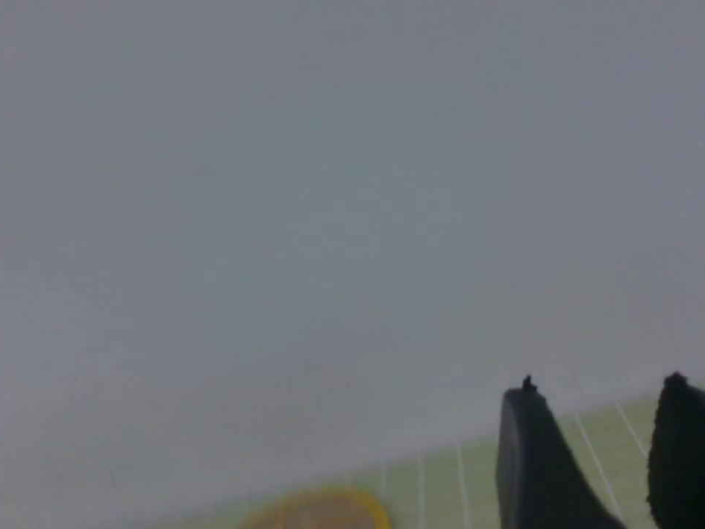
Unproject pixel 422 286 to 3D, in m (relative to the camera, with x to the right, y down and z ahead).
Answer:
(0.065, 0.021, 0.621)

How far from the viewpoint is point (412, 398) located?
0.662m

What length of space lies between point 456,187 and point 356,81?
0.126 metres

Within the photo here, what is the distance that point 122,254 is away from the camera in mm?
615

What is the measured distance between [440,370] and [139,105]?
369 millimetres

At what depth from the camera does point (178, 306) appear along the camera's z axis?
0.631 meters

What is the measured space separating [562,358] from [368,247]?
0.218m

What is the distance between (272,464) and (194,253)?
242mm

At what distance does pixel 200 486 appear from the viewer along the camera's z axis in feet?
2.311

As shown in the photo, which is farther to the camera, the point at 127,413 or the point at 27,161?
the point at 127,413

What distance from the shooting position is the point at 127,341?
645mm

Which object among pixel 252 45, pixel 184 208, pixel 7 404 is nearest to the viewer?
pixel 252 45

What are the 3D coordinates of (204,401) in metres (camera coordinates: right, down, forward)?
(-0.149, 0.138, 0.667)

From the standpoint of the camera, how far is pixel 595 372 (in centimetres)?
65.0

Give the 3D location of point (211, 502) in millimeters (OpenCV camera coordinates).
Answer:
(-151, 256, 710)

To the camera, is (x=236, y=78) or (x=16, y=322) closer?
(x=236, y=78)

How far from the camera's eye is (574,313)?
0.629 meters

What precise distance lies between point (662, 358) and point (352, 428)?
307 mm

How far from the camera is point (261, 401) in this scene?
0.666 meters

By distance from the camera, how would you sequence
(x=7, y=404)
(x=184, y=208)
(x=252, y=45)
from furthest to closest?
(x=7, y=404) → (x=184, y=208) → (x=252, y=45)

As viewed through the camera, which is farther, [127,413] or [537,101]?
[127,413]

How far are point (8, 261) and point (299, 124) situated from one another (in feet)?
0.996

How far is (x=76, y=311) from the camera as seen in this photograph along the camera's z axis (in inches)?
25.00
